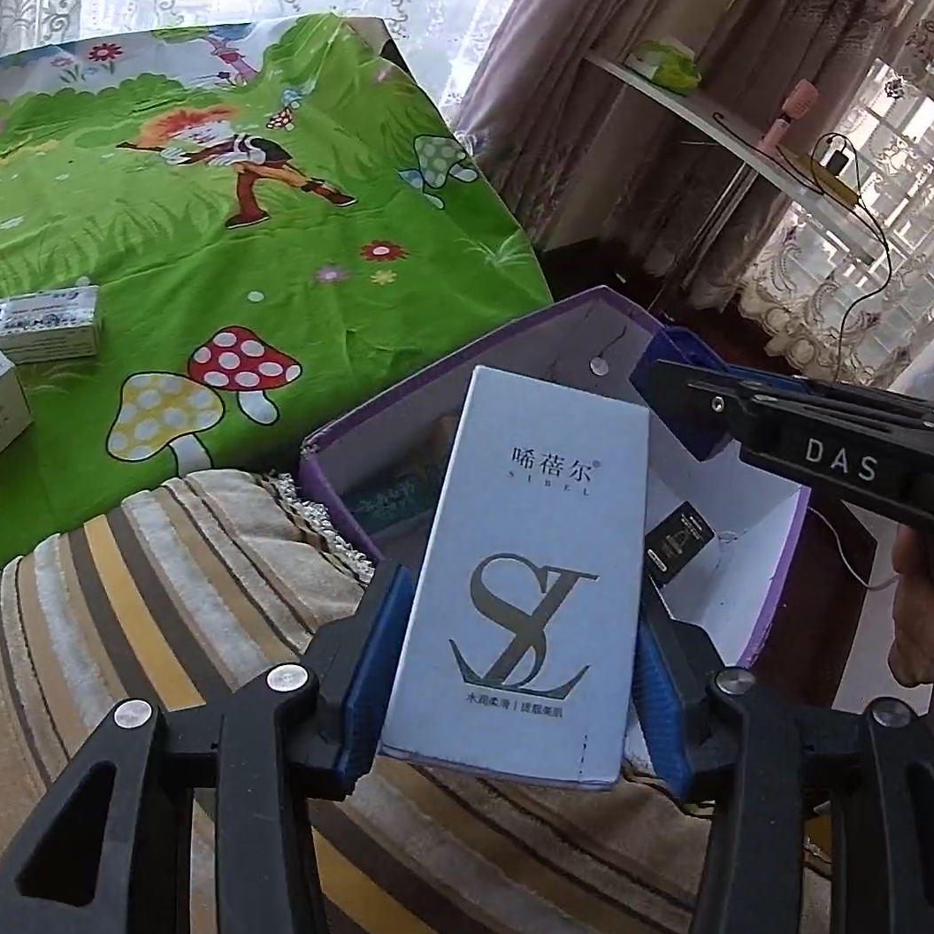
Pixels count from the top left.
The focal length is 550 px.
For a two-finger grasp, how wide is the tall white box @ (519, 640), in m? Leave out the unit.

0.040

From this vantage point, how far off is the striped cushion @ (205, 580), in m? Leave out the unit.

0.146

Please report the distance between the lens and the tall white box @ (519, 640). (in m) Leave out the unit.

0.089

